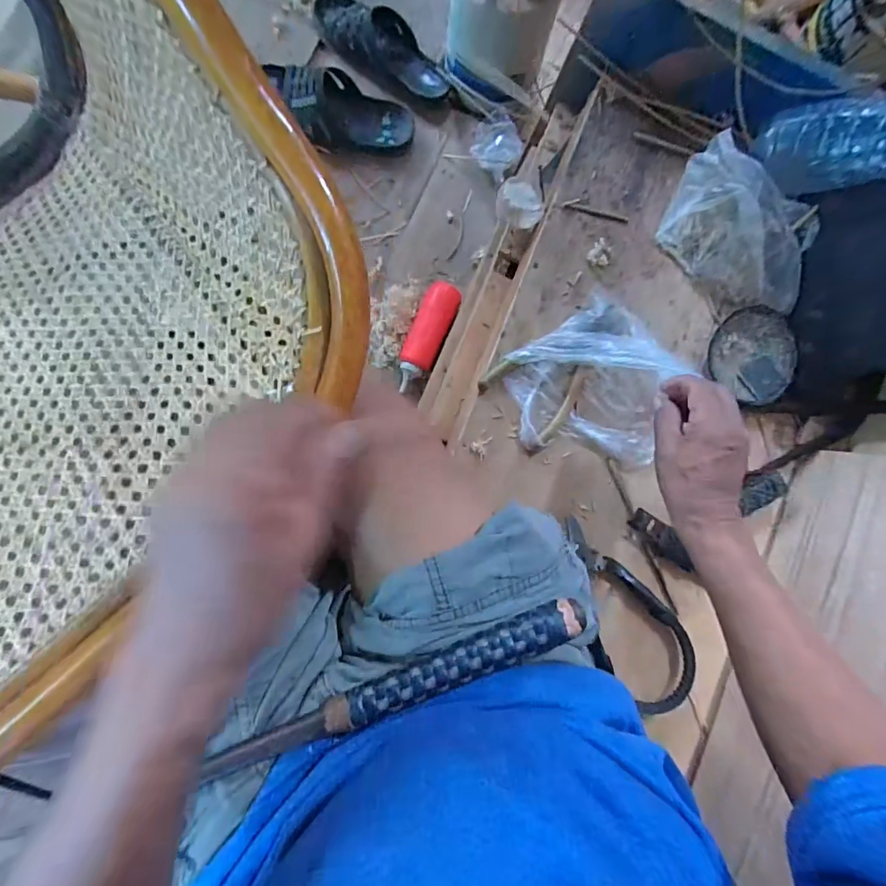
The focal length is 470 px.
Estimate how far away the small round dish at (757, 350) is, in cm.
51.0
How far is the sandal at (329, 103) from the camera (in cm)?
75.0
